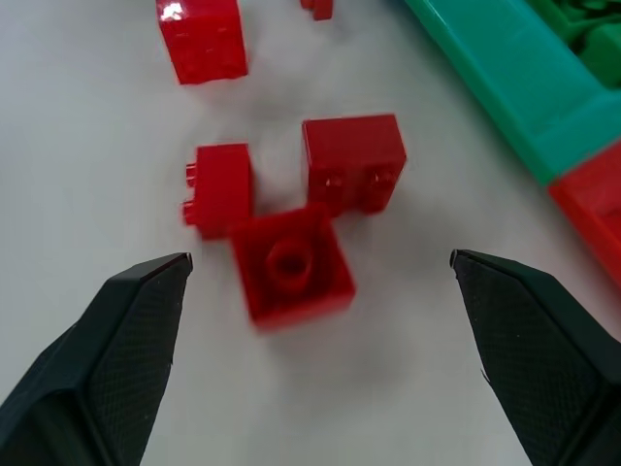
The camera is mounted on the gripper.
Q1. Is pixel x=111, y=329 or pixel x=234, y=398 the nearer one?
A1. It's pixel x=111, y=329.

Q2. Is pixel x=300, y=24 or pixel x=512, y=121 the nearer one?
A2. It's pixel x=512, y=121.

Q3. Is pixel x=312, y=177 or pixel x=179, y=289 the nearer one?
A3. It's pixel x=179, y=289.

